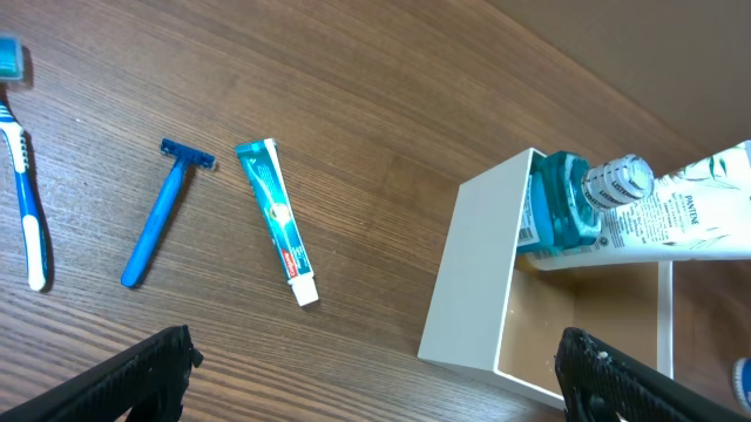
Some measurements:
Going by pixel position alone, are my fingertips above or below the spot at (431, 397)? Above.
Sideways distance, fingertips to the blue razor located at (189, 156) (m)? Left 0.145 m.
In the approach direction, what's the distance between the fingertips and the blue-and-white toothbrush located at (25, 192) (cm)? Approximately 15.8 cm.
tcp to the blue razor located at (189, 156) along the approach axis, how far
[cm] Approximately 21.3 cm.
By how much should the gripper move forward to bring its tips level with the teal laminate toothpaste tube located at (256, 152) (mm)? Approximately 237 mm.
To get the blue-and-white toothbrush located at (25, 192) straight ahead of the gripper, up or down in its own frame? Down.
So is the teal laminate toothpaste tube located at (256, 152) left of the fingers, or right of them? Left.
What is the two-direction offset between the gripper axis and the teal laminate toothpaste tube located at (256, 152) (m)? Left 0.100 m / down 0.024 m.
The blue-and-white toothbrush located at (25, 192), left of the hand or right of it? Left.
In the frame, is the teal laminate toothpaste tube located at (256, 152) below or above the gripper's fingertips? Above.
